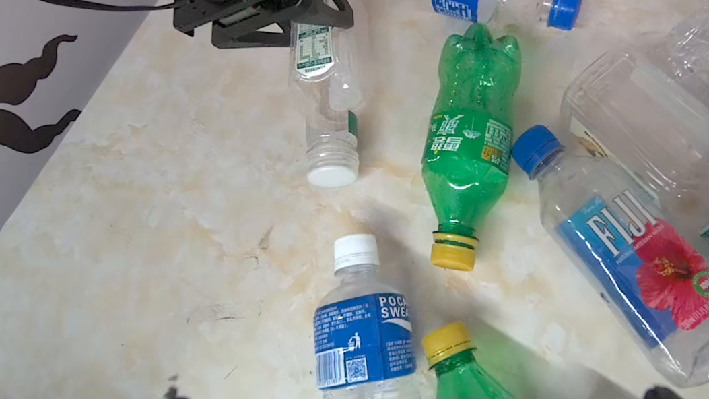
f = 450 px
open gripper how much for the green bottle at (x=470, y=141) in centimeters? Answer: Around 5.7 cm across.
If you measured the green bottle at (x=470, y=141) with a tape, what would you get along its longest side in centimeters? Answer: Roughly 16.5 cm at its longest.
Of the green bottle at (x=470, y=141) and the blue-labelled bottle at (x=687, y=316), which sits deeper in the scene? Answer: The green bottle, I'd say.
